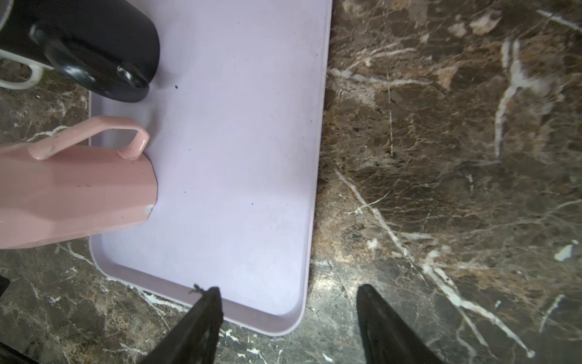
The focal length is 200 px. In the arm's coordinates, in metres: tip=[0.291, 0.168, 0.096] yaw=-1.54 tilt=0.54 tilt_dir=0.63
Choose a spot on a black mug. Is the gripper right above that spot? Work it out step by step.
Black mug: at (95, 39)
Going straight down, the gripper lands at: (321, 240)
Offset right in the image ≈ -0.172 m
Offset up in the image ≈ 0.156 m
Image right, in the arm's axes = (cos(yaw), sin(yaw)) = (cos(-1.54), sin(-1.54)) = (0.031, -1.000)
Image up, in the arm's axes = (-sin(yaw), cos(yaw)) = (1.000, 0.031)
Move = offset right × image right + offset up × image up = -0.172 × (0.031, -1.000) + 0.156 × (1.000, 0.031) = (0.151, 0.177) m
Target = tip + move = (0.291, 0.168) + (0.151, 0.177) = (0.442, 0.345) m
Distance to move = √(0.151² + 0.177²) = 0.233 m
Lined up (within 0.02 m)? 0.233 ≥ 0.02, so no
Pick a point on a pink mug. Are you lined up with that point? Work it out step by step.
Pink mug: at (75, 191)
Going straight down, the gripper lands at: (321, 240)
Offset right in the image ≈ -0.181 m
Offset up in the image ≈ 0.042 m
Image right, in the arm's axes = (cos(yaw), sin(yaw)) = (cos(-1.54), sin(-1.54)) = (0.031, -1.000)
Image up, in the arm's axes = (-sin(yaw), cos(yaw)) = (1.000, 0.031)
Move = offset right × image right + offset up × image up = -0.181 × (0.031, -1.000) + 0.042 × (1.000, 0.031) = (0.036, 0.182) m
Target = tip + move = (0.291, 0.168) + (0.036, 0.182) = (0.327, 0.350) m
Distance to move = √(0.036² + 0.182²) = 0.186 m
Lined up (within 0.02 m)? 0.186 ≥ 0.02, so no
